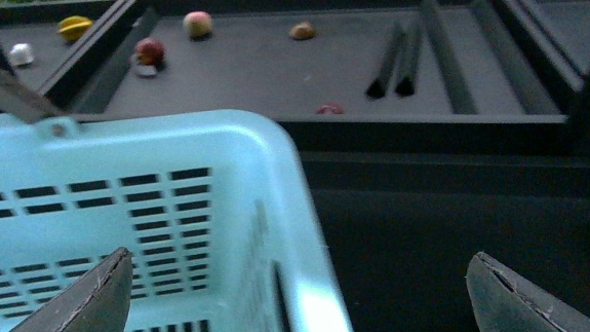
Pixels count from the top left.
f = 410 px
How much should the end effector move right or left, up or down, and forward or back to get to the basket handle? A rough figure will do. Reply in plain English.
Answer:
For the jaws to reach the basket handle, they need to travel 14 cm left, 1 cm up and 12 cm forward.
